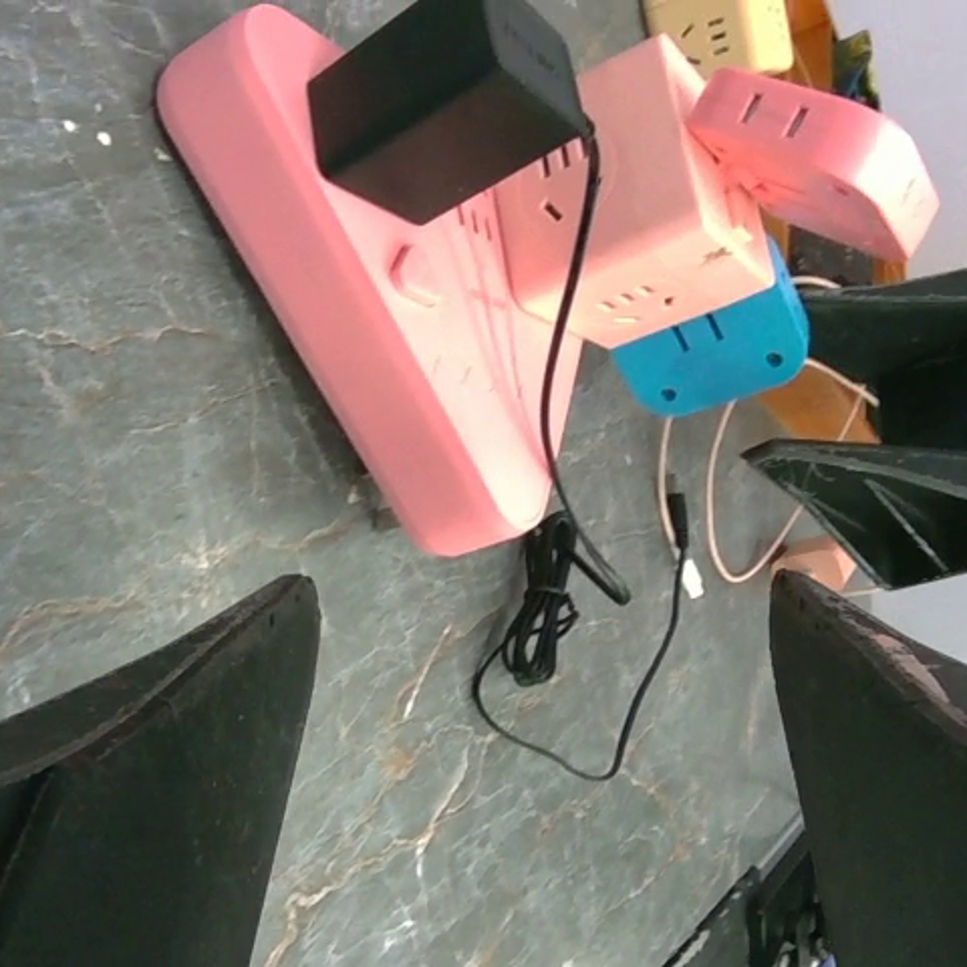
Along the gripper's axis, how far is the pink plastic socket block at x=422, y=347 ahead of the jaws (mm)?
Answer: 72 millimeters
Robot, how far forward along the gripper's axis is the adapter at x=446, y=101 from your fingertips (mm)?
Answer: 86 millimeters
Quick one: is the adapter at x=446, y=101 leftward of the tool tip?
Answer: yep
The gripper needs to line up with the pink plastic socket block at x=422, y=347; what side-to-side move does that take (mm)?
Answer: left by 27 millimeters
